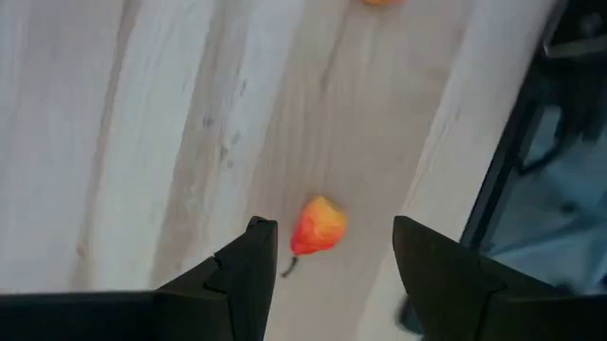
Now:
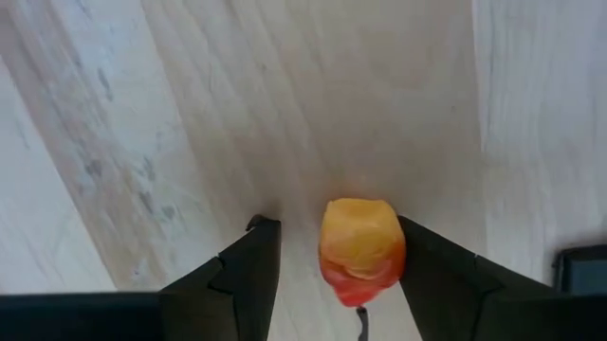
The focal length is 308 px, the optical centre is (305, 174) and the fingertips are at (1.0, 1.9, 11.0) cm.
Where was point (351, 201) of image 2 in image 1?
[324, 205]
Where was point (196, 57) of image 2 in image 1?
[295, 97]
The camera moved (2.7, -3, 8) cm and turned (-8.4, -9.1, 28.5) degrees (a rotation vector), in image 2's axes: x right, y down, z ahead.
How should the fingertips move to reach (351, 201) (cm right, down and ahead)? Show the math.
Match in image 1: (324, 205)
Lens distortion: small
With the camera's turn undone = (324, 205) rotated by (8.4, 9.1, -28.5) degrees = (374, 136)
Shift in y = 136 - 201 = -65 px
Pixels from centre = 136 - 174 = -38 px
Depth = (focal length × move down - pixels from centre × move ahead) / shift = (308 × (-3) - (-38) × 8) / (-65) = (-924 - (-304)) / (-65) = -620 / (-65) = 9.5 cm
Right of the camera = (x - centre x) × depth / focal length = (351 - 305) × 9.5 / 308 = 1.4 cm
Down from the camera = (y - centre y) × depth / focal length = (201 - 174) × 9.5 / 308 = 0.8 cm
Offset = (right, down, depth) - fingertips = (1.4, 0.8, 9.5) - (1.0, 1.9, 11.0) = (0.4, -1.1, -1.5) cm
Is that point where the fingertips would close? maybe
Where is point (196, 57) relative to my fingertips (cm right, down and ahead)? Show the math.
Match in image 1: (295, 97)
Lens distortion: small
With the camera's turn undone = (295, 97) rotated by (8.4, 9.1, -28.5) degrees = (294, 52)
Shift in x = 294 - 196 = 98 px
Pixels from centre = 294 - 305 = -11 px
Depth = (focal length × move right - pixels from centre × move ahead) / shift = (308 × 2.7 - (-11) × 8) / 98 = (831.6 - (-88)) / 98 = 919.6 / 98 = 9.4 cm
Right of the camera = (x - centre x) × depth / focal length = (196 - 305) × 9.4 / 308 = -3.3 cm
Down from the camera = (y - centre y) × depth / focal length = (57 - 174) × 9.4 / 308 = -3.6 cm
Offset = (right, down, depth) - fingertips = (-3.3, -3.6, 9.4) - (1.0, 1.9, 11.0) = (-4.3, -5.5, -1.6) cm
Is that point where the fingertips would close? no
